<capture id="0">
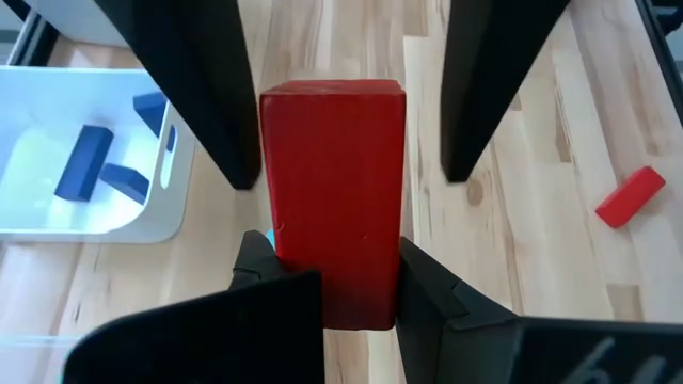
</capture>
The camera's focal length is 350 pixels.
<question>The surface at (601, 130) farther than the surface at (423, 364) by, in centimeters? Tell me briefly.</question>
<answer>31.5 cm farther.</answer>
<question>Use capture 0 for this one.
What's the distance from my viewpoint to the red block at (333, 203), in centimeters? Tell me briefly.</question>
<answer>About 7.6 cm.</answer>
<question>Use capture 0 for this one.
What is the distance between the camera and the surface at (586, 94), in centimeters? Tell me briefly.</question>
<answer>I'd estimate 40.5 cm.</answer>
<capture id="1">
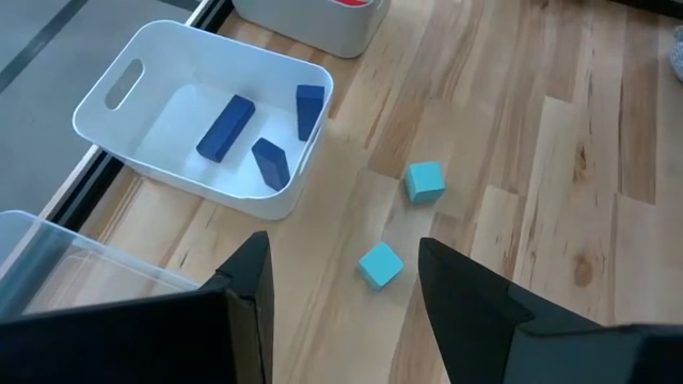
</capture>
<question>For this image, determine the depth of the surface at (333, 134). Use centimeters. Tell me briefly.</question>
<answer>It's roughly 38.5 cm from the lens.</answer>
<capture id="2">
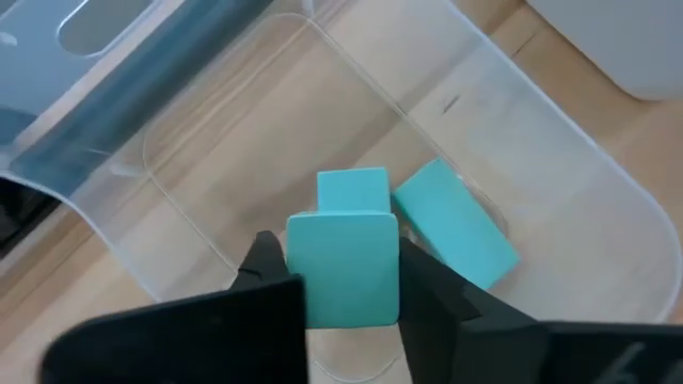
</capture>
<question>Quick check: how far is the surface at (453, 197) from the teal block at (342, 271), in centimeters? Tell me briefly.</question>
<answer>Looks like 7.9 cm.</answer>
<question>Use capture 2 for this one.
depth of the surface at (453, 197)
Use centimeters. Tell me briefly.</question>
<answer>I'd estimate 15.3 cm.</answer>
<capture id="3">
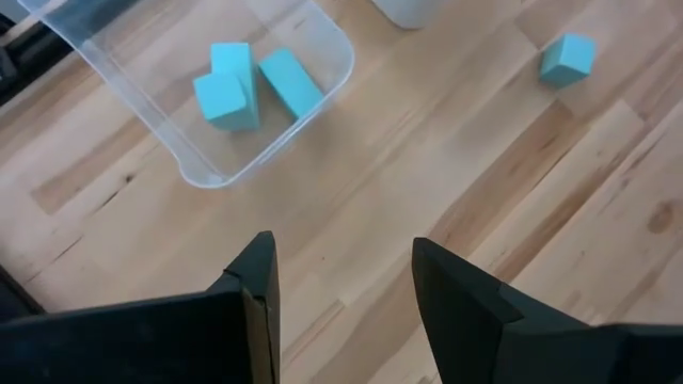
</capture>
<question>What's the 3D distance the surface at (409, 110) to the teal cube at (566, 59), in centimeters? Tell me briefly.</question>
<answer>Roughly 14.2 cm.</answer>
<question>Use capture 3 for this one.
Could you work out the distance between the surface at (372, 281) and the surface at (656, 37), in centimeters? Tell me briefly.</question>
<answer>I'd say 37.1 cm.</answer>
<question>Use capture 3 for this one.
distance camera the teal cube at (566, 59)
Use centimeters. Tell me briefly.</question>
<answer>I'd estimate 29.8 cm.</answer>
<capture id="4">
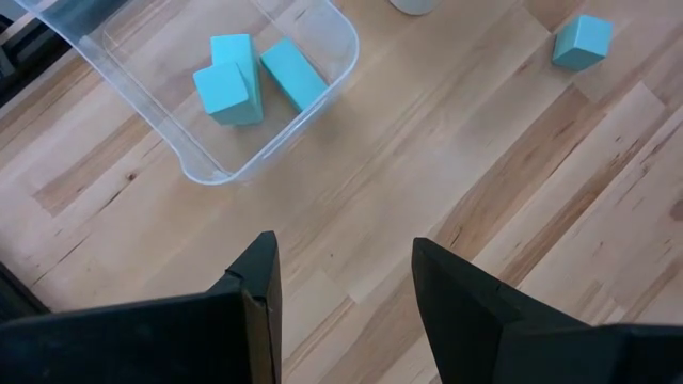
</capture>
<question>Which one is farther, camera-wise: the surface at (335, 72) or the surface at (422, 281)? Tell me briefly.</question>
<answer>Probably the surface at (335, 72).</answer>
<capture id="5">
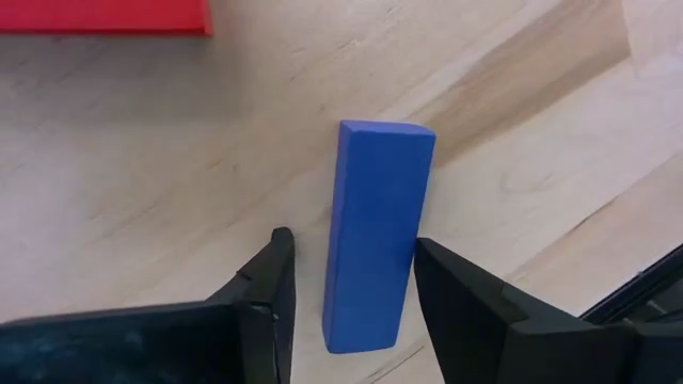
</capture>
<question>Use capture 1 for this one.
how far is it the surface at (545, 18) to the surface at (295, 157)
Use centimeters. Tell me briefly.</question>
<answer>roughly 40.0 cm</answer>
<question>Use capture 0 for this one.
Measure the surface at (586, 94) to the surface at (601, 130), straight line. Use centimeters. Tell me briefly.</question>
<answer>Straight line: 5.0 cm.</answer>
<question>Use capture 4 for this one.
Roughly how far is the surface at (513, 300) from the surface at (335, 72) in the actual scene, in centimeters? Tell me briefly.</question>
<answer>Approximately 26.8 cm.</answer>
